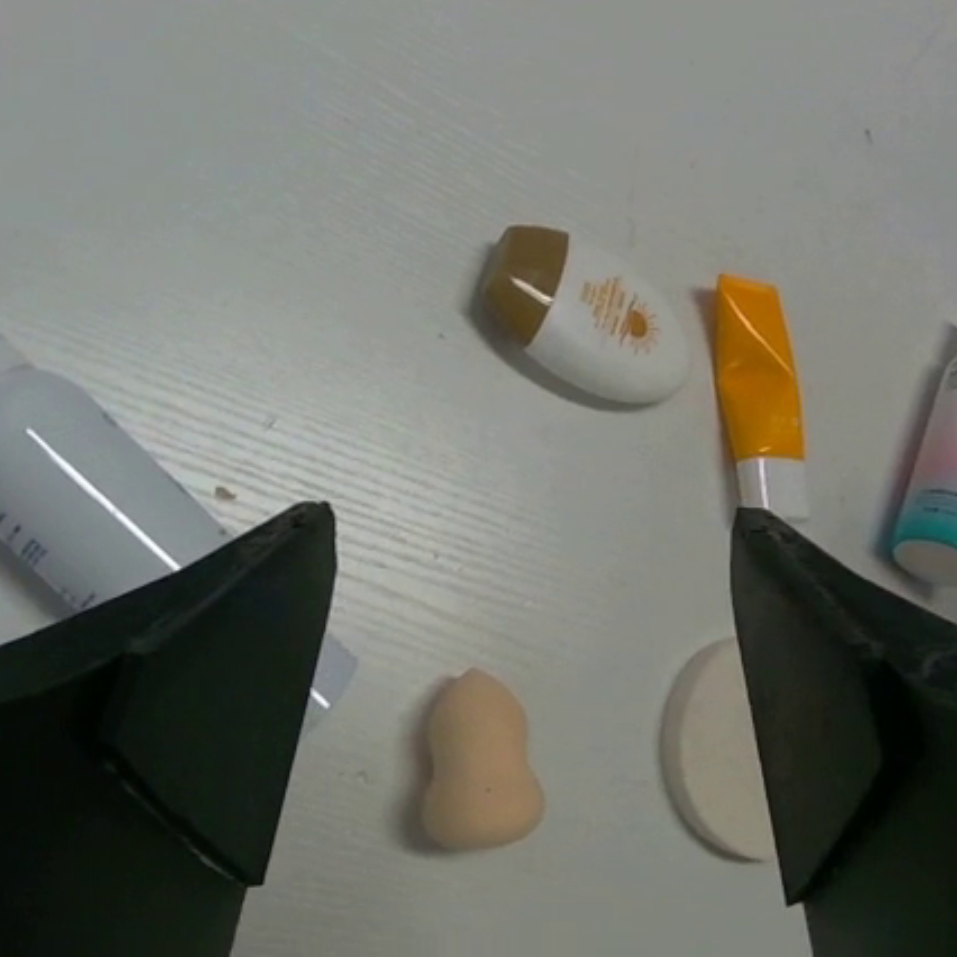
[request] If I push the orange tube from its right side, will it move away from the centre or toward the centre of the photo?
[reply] toward the centre
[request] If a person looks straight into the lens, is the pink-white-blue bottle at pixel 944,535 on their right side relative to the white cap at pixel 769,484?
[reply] no
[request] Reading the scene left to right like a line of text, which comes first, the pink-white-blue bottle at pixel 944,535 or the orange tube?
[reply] the orange tube
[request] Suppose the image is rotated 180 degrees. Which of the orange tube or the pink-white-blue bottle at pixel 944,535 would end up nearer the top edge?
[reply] the pink-white-blue bottle
